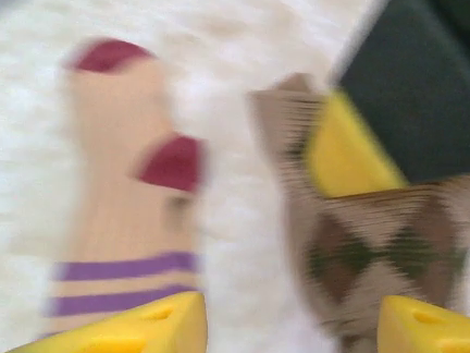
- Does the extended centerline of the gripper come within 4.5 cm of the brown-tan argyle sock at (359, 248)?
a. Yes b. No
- a. Yes
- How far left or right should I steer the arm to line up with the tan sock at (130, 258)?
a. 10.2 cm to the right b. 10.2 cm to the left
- b. 10.2 cm to the left
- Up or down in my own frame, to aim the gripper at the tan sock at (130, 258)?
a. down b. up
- a. down
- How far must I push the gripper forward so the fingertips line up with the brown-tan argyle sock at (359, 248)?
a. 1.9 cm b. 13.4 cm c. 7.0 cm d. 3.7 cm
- d. 3.7 cm
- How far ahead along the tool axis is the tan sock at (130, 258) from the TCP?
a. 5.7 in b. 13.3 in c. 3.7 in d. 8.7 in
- a. 5.7 in
